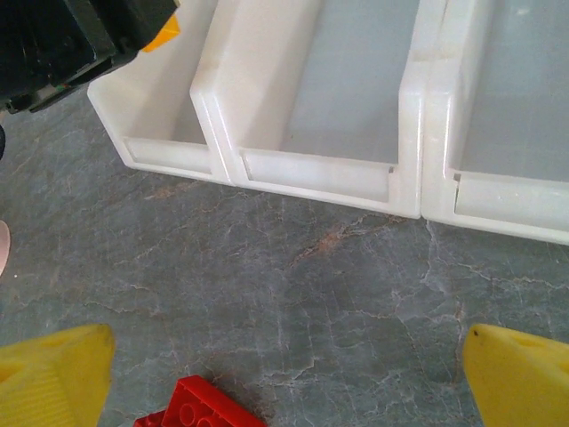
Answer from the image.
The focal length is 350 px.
Question: The red brick located at <191, 408> within 6.8 cm of the fingers' ends? Yes or no?
Answer: No

